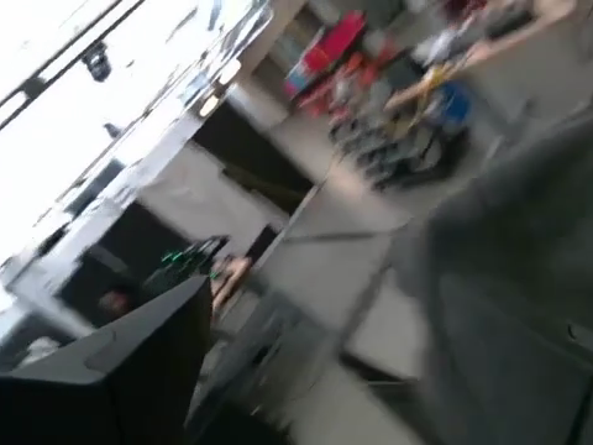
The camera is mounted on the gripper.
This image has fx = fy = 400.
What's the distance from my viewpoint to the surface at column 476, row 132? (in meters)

3.30 m

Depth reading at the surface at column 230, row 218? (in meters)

4.69 m

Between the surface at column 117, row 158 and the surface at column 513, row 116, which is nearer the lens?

the surface at column 513, row 116

